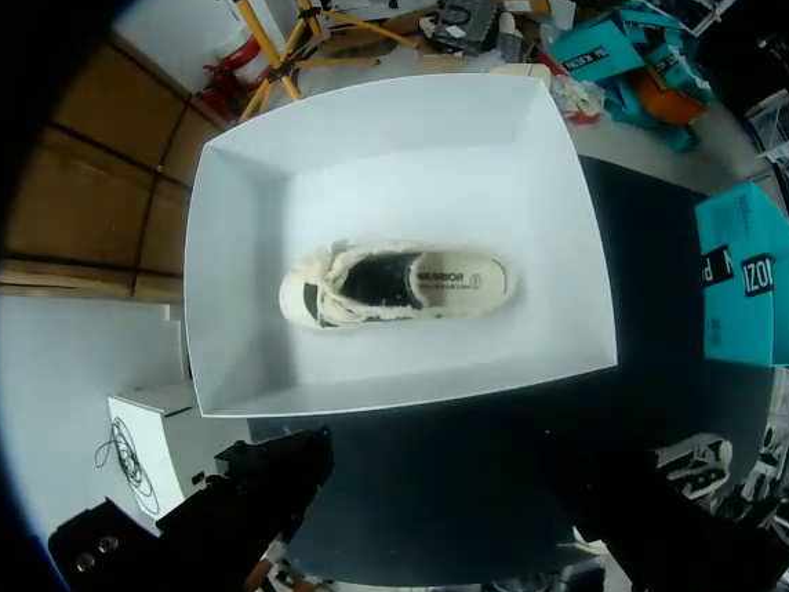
### Determine whether the shoe at pixel (351, 284) or the white shoebox at pixel (433, 159) is closer to the camera. Tell me briefly.
The shoe is in front.

### I need the width of the shoe at pixel (351, 284). (in centimetres) Tell me briefly.
Around 6.9 centimeters across.

